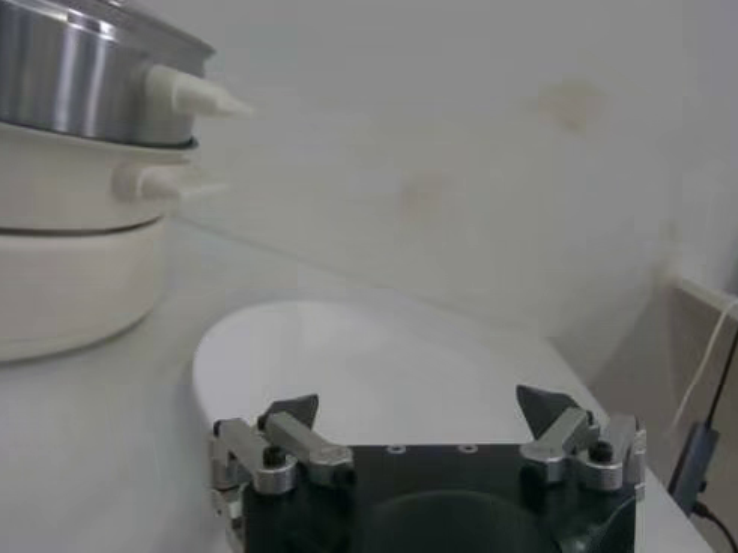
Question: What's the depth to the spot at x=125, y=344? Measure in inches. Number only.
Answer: 15.0

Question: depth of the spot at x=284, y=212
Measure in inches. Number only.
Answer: 27.5

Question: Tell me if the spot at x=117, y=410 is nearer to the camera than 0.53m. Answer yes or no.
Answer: yes

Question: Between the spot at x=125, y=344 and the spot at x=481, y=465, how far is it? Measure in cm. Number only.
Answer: 31.6

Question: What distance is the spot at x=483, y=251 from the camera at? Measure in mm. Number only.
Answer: 703

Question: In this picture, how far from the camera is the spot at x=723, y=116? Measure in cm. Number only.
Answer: 65.1

